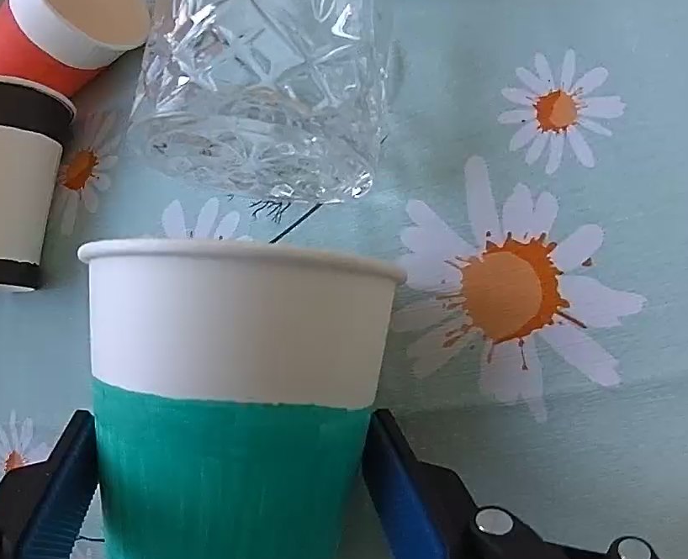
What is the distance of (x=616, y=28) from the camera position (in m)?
0.13

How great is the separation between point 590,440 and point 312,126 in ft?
0.33

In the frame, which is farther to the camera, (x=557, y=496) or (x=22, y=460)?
(x=22, y=460)

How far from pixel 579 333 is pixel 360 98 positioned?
79mm

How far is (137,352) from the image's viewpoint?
0.09 metres

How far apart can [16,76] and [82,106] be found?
4.8 centimetres

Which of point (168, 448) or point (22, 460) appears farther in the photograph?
point (22, 460)

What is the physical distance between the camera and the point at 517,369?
123 millimetres

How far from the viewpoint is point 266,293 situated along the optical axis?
84mm

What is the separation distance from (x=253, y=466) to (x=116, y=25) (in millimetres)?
203

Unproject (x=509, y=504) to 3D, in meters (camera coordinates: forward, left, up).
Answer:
(0.115, -0.043, -0.054)

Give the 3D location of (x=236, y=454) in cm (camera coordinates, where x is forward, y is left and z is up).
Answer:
(8.5, 1.8, -3.0)

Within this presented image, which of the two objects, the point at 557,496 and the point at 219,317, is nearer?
the point at 219,317

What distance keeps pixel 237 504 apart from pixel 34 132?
185 millimetres

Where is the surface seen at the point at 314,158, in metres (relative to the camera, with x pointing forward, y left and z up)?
(0.128, 0.007, 0.030)

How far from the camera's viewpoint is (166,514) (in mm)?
85

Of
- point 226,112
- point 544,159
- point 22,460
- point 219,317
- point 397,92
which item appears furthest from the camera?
point 22,460

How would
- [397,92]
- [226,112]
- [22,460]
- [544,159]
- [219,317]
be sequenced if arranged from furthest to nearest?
[22,460], [397,92], [544,159], [226,112], [219,317]

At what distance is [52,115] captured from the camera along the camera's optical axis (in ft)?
0.64

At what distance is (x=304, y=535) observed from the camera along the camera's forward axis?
3.70 inches

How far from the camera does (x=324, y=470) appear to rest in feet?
0.31

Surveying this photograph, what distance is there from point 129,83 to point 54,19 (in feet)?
0.17

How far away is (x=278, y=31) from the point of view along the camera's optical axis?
0.344ft
